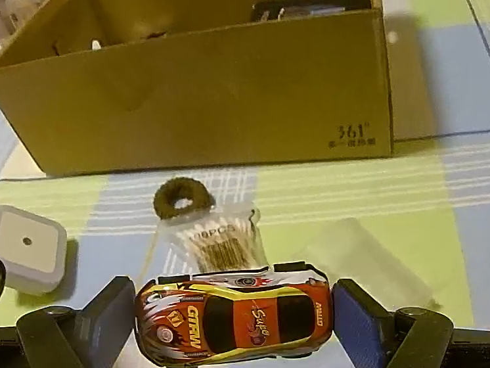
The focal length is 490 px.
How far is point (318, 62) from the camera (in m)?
0.325
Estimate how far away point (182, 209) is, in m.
0.380
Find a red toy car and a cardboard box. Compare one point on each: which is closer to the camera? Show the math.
Red toy car: pixel (193, 319), depth: about 12.4 cm
Cardboard box: pixel (226, 88), depth: about 35.3 cm
Comparison: 12.4 < 35.3
Closer: red toy car
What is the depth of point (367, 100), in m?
0.341
